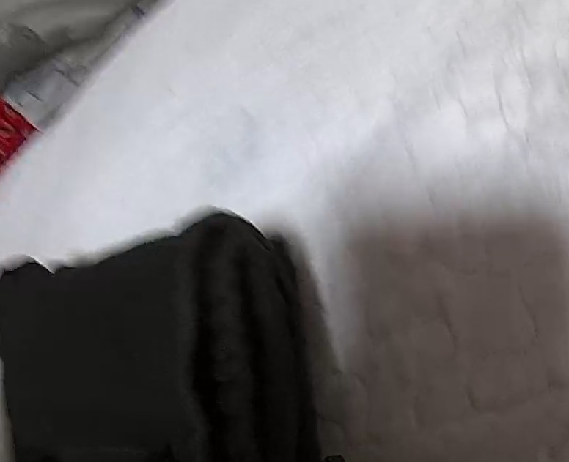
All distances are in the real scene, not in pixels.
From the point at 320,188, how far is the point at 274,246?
2.9 cm

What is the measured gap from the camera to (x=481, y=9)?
162mm

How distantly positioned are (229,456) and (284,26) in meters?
0.22

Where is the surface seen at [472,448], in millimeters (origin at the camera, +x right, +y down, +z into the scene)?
(54, 56, 107)

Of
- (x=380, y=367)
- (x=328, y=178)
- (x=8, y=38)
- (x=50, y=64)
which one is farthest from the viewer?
(x=50, y=64)

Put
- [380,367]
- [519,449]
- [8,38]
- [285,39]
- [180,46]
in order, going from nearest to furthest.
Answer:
[519,449], [380,367], [285,39], [180,46], [8,38]

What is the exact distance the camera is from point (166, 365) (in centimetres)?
12.1

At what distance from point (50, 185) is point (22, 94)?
0.787ft

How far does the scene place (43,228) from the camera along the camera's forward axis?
0.35 metres

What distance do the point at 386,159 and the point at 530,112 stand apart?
56 millimetres

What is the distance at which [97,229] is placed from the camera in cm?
27.7

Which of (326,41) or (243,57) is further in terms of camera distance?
(243,57)

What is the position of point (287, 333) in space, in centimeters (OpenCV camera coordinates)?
(0.1, 3.2, 13.8)

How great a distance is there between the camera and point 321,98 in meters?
0.20

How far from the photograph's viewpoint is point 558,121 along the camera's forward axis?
4.96 inches

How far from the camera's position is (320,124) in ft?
0.62

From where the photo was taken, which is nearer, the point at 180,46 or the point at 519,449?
the point at 519,449

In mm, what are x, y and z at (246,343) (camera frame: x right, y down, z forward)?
(-11, 33, 129)

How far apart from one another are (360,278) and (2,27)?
50.4cm

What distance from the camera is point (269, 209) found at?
0.19 m

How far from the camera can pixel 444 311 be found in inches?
5.04

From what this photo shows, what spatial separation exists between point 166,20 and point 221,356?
0.36 metres
